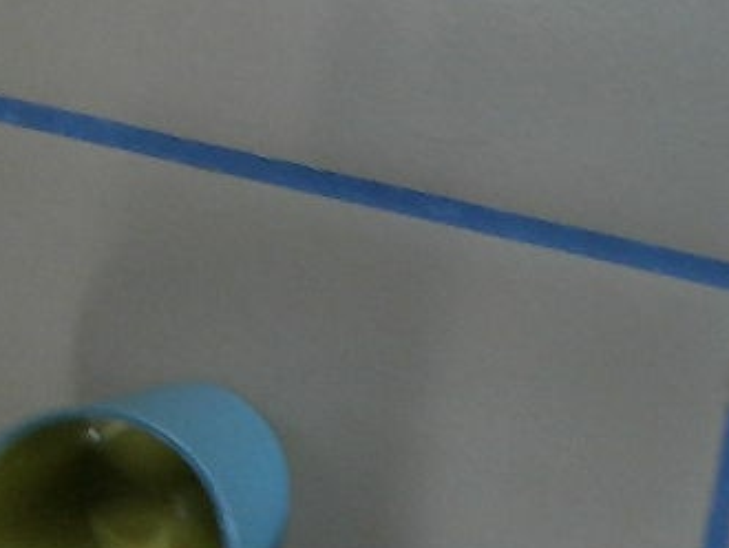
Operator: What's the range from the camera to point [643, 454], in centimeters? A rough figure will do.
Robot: 37
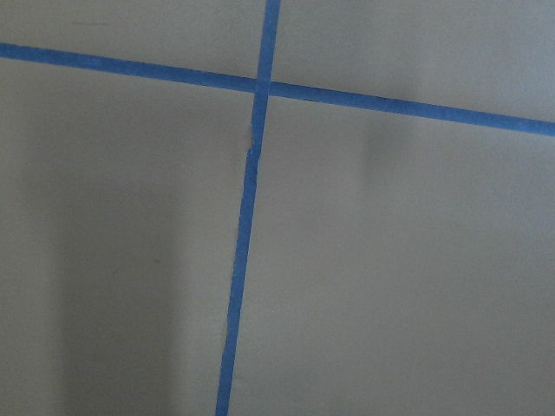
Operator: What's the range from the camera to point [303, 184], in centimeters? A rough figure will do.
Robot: 30
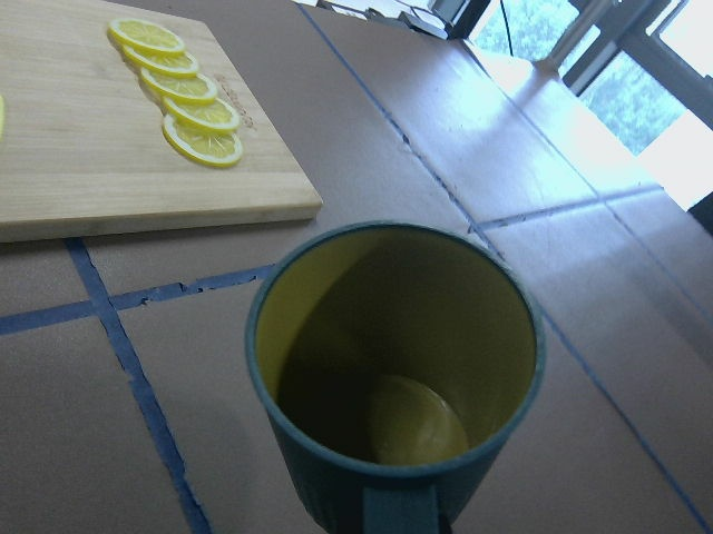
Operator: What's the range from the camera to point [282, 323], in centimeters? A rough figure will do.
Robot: 16
